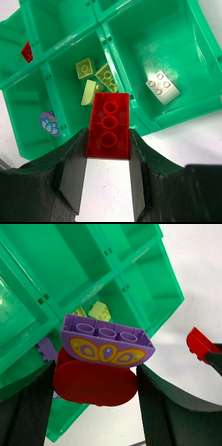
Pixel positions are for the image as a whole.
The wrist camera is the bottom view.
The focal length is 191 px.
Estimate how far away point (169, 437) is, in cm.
7.2
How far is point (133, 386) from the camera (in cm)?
14.0
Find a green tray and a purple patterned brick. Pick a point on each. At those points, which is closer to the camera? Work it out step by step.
Green tray: pixel (71, 263), depth ≈ 33.0 cm
Purple patterned brick: pixel (106, 343), depth ≈ 11.2 cm
Compare the depths: 11.2 < 33.0
Closer to the camera: purple patterned brick
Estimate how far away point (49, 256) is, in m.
0.310
